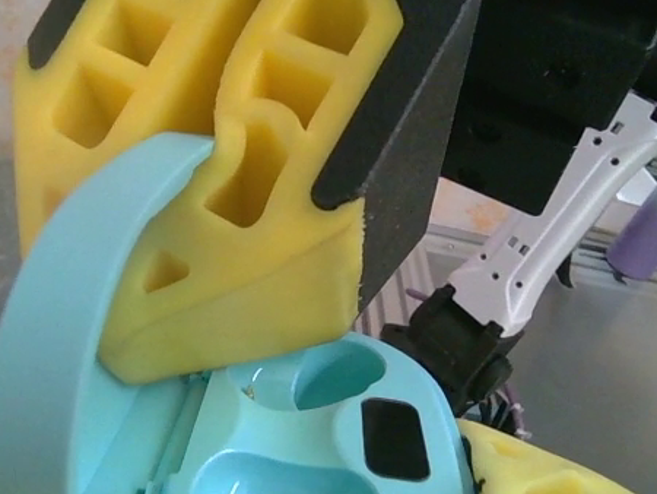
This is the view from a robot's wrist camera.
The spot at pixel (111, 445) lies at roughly 0.069 m from the camera.
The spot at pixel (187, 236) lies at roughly 0.069 m from the camera.
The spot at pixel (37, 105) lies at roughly 0.075 m from the camera.
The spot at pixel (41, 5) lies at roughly 0.621 m from the camera.
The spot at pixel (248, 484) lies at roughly 0.073 m from the camera.
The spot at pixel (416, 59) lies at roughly 0.068 m from the camera.
